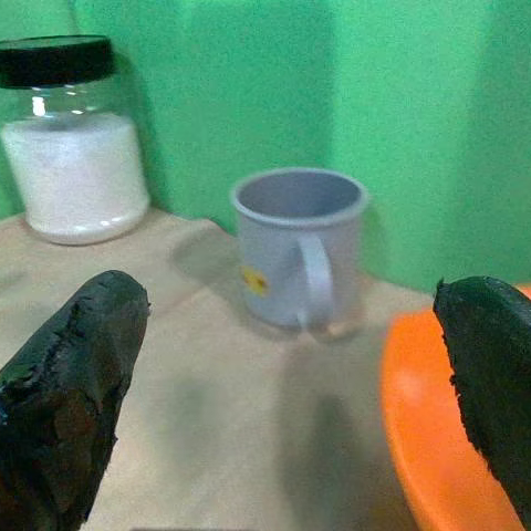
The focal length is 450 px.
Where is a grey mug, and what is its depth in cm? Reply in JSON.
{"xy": [302, 246], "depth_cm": 24.5}
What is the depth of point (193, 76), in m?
0.357
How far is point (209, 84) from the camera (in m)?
0.351
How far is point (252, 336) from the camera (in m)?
0.279
